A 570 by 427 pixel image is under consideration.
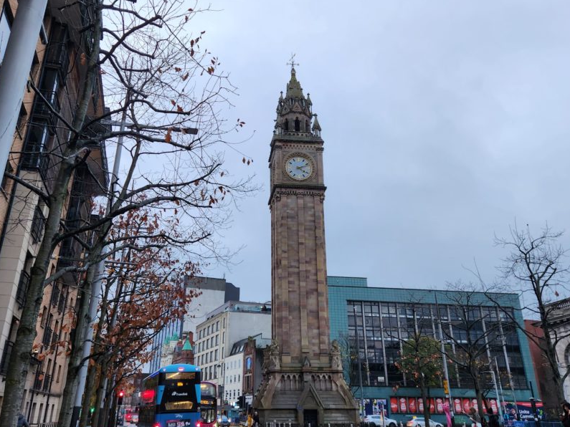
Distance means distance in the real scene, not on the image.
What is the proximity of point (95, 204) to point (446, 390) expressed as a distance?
89.7 feet

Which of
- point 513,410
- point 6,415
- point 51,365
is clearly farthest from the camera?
point 513,410

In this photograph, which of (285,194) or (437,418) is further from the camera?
(437,418)

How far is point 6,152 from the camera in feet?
16.6

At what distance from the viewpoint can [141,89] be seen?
28.1 ft

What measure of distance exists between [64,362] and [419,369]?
30702mm

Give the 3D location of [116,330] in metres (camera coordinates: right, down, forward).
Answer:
(-7.19, 4.99, 20.15)

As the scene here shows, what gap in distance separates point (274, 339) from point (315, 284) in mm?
7209

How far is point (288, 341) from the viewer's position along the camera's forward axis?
47.8m

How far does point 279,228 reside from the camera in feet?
170

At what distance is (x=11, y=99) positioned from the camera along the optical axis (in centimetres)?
519

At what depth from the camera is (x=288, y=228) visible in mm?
52022

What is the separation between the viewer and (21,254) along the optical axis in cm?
2095

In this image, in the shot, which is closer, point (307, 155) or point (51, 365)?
point (51, 365)

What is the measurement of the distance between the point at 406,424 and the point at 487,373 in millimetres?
19353

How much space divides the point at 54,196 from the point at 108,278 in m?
10.3

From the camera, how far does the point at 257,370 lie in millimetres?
76245

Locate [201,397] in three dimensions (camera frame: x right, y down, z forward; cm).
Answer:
(-535, 1167, 3029)

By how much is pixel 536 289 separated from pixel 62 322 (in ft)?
110

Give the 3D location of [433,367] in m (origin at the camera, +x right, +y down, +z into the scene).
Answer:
(22.35, 23.18, 72.94)

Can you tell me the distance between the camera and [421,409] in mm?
80995

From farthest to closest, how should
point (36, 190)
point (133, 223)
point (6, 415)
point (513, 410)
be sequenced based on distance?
point (513, 410), point (133, 223), point (36, 190), point (6, 415)

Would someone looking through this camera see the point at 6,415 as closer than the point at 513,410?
Yes
